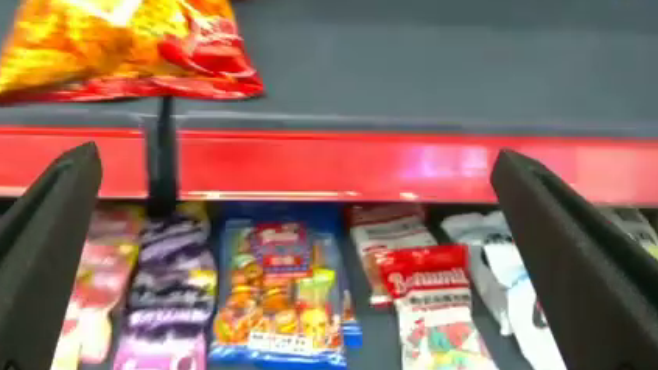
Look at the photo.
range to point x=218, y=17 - 265 mm.
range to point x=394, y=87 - 317 mm.
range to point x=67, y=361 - 510 mm.
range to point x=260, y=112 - 278 mm.
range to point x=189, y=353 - 544 mm.
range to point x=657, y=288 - 90 mm.
